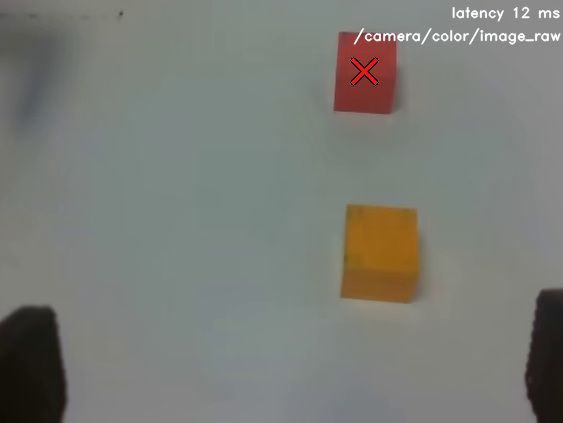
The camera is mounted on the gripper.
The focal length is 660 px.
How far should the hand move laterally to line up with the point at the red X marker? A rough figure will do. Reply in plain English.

Maybe 7cm to the right.

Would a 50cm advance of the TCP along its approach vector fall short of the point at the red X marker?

nope

